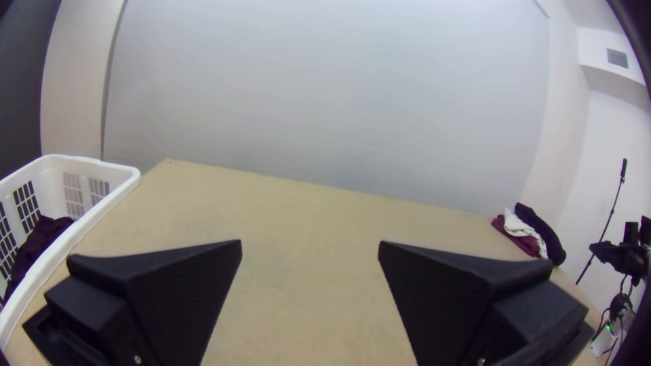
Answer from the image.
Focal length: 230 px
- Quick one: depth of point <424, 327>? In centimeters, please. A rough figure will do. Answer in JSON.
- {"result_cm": 7}
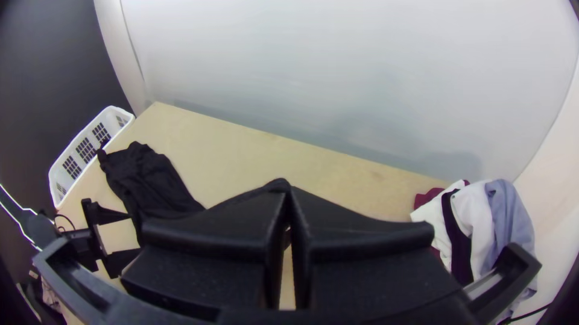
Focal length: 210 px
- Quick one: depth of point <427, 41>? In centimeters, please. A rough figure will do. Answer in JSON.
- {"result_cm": 36}
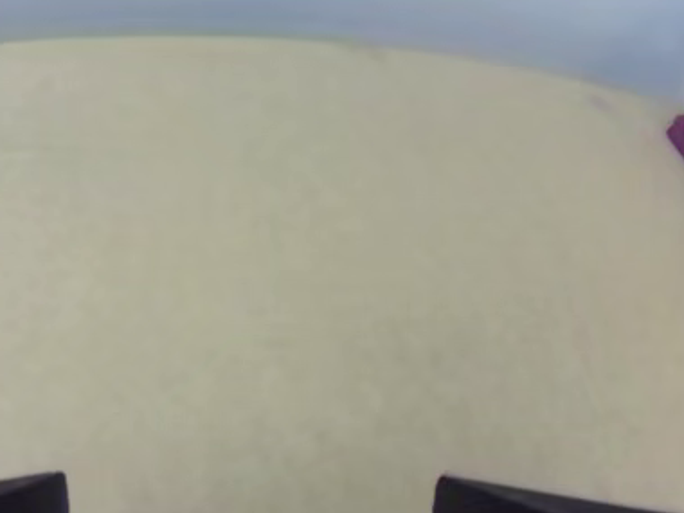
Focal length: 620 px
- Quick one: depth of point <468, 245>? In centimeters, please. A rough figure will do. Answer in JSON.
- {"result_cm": 45}
